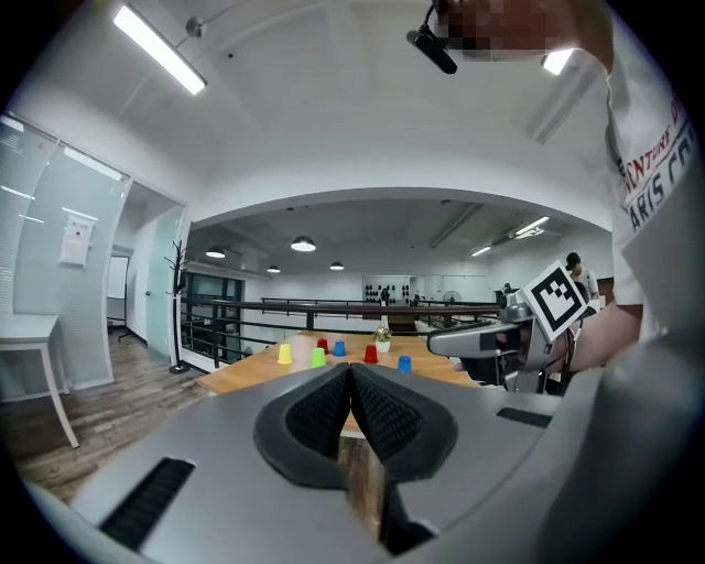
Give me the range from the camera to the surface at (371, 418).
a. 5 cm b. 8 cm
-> b. 8 cm
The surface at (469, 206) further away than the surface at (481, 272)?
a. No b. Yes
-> a. No
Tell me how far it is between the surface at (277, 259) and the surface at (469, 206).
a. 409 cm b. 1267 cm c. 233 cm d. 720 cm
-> d. 720 cm
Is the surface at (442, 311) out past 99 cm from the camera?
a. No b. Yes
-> b. Yes
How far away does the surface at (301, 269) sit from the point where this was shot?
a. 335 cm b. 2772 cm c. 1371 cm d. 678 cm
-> d. 678 cm
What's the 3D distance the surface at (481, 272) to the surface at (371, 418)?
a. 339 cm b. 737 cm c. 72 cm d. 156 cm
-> b. 737 cm
